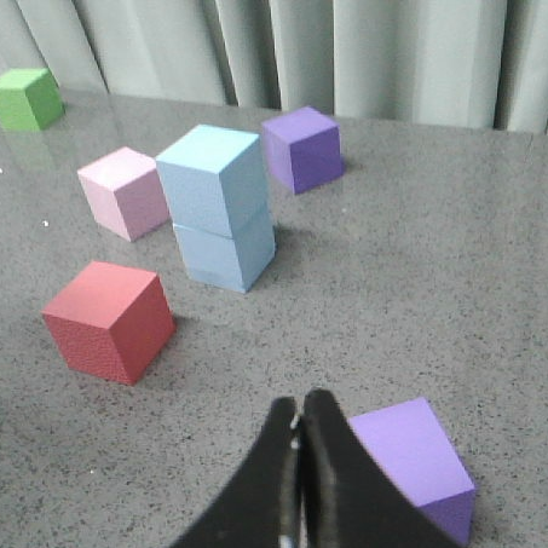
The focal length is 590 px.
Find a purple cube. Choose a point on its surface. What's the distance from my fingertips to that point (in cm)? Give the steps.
Where the fingertips would meet: pixel (312, 439), depth ≈ 11.7 cm
Purple cube: pixel (416, 460), depth ≈ 30.7 cm
Forward = object depth - fingertip depth = 30.7 - 11.7 = 19.0 cm
Right of the fingertips ≈ 5.8 cm
Down from the fingertips ≈ 6.2 cm
Total distance = sqrt(forward^2 + right^2 + down^2) = sqrt(19.0^2 + 5.8^2 + 6.2^2) = 20.8 cm
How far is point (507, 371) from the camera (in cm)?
42.2
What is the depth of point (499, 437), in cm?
38.2
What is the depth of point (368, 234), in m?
0.562
